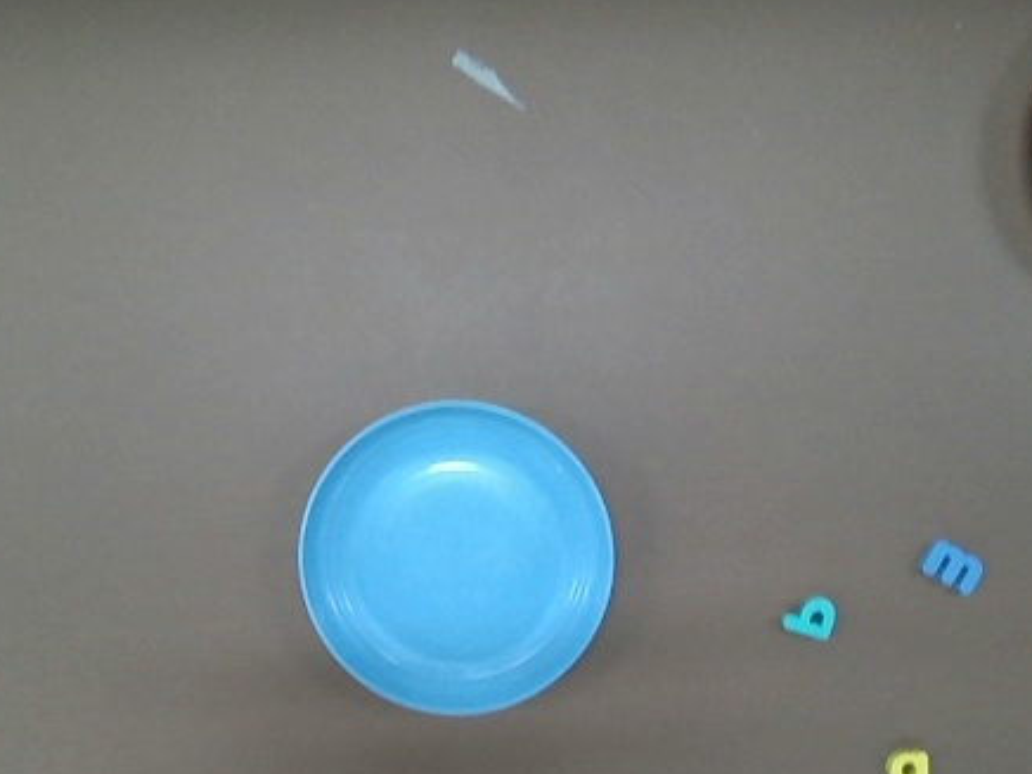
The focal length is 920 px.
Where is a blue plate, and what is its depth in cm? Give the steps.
Location: (455, 552)
Endpoints: (299, 558), (614, 558)
Apparent size = 614 − 299 = 315 px
Physical size ≈ 19.8 cm
Depth = focal length × physical size / apparent size = 920 × 19.8 / 315 = 57.8 cm
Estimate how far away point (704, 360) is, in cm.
58.7
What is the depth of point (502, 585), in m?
0.59
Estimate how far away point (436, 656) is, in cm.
59.8
